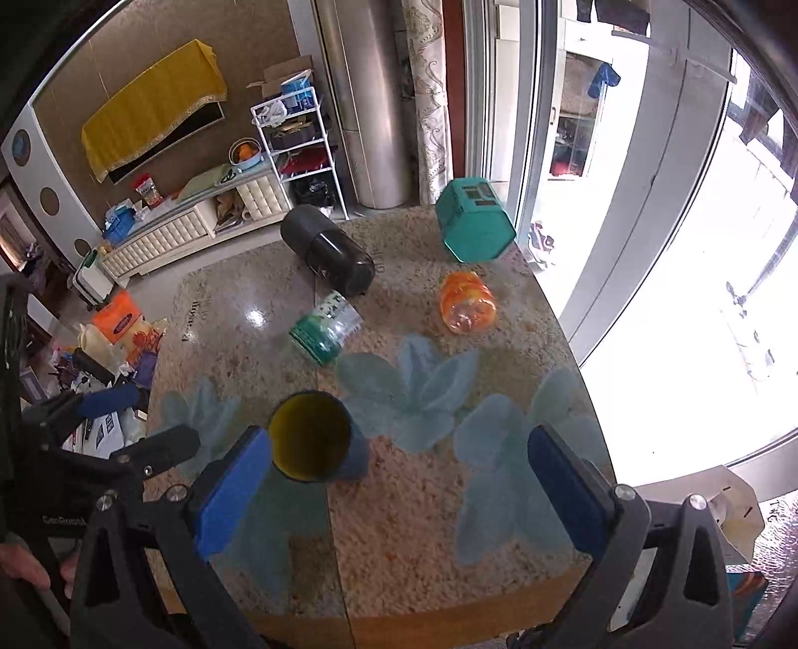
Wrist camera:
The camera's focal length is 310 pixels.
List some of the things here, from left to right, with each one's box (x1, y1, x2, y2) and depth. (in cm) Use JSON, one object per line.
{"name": "white metal shelf rack", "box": [250, 86, 349, 220], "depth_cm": 104.9}
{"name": "black cylindrical bottle", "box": [280, 205, 375, 297], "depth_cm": 38.9}
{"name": "teal plastic container", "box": [435, 177, 516, 263], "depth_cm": 38.3}
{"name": "orange plastic jar", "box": [439, 271, 497, 333], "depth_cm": 34.0}

